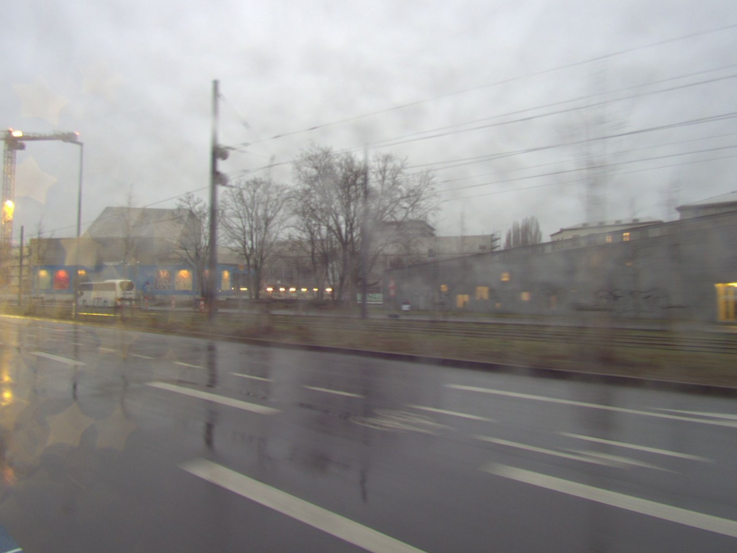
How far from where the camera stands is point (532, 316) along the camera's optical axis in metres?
41.2

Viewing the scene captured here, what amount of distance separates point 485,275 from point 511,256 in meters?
2.89

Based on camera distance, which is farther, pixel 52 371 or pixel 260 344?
pixel 260 344

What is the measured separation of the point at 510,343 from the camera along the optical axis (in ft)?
46.4

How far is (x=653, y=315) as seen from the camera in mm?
35335

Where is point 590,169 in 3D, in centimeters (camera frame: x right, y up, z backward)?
(428, 201, -932)

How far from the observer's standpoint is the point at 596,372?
8.48 m

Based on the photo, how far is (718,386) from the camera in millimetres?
7141

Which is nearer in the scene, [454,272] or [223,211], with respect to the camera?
[454,272]

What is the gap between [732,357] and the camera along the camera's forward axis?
35.5 ft

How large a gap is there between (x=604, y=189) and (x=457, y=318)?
95.4 feet

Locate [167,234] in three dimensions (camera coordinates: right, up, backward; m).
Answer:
(-25.87, 5.25, -59.84)

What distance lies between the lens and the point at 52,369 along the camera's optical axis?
381 inches

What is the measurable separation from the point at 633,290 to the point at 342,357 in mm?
32493

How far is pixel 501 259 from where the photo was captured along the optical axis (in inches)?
1711

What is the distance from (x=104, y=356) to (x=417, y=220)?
2213 inches

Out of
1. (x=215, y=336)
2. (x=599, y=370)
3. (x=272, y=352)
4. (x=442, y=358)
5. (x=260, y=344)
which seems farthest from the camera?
(x=215, y=336)

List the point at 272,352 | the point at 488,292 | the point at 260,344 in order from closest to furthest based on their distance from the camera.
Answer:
the point at 272,352
the point at 260,344
the point at 488,292

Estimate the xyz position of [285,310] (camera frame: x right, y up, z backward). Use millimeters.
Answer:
(-9705, -3873, -54898)

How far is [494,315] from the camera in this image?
143 ft

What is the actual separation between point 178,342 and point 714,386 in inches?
536

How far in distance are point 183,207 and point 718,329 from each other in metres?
54.6

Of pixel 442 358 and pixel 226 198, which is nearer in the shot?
pixel 442 358
